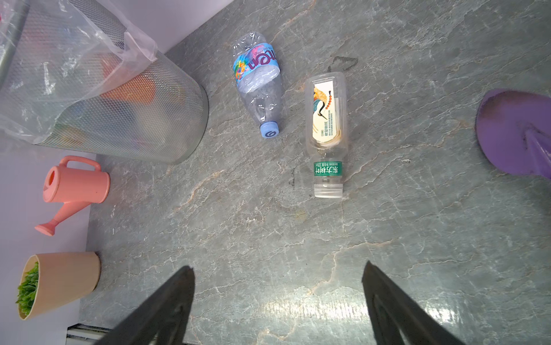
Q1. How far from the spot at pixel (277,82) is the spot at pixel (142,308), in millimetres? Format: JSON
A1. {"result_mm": 352}

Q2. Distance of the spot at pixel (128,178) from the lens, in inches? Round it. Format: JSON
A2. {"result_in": 23}

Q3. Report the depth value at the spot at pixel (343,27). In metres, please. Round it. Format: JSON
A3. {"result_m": 0.34}

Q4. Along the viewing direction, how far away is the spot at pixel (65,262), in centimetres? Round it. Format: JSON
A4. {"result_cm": 50}

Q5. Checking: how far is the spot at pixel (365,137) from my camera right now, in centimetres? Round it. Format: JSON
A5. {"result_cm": 29}

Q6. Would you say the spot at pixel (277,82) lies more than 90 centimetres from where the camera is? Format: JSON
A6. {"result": false}

